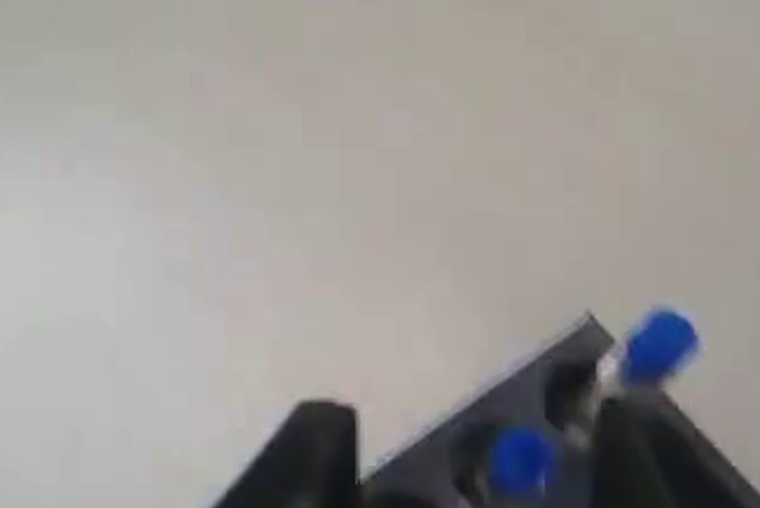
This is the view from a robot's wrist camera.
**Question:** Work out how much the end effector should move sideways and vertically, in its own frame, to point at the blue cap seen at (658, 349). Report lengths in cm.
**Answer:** right by 3.7 / down by 4.4

